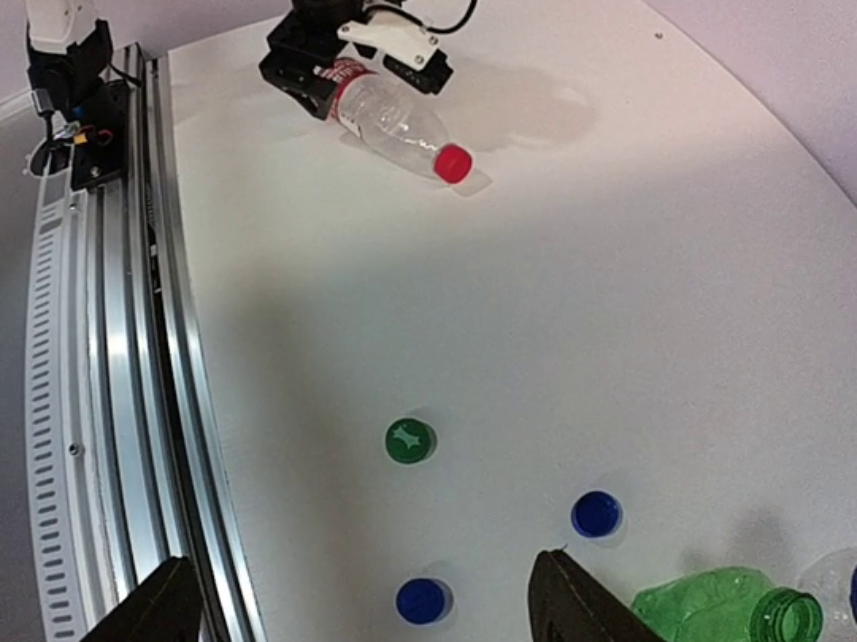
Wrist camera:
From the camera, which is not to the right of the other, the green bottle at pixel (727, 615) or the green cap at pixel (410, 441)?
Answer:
the green cap
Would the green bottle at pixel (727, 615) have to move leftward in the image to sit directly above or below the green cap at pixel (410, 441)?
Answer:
yes
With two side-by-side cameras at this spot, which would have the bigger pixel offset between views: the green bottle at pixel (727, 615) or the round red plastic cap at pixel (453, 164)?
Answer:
the green bottle
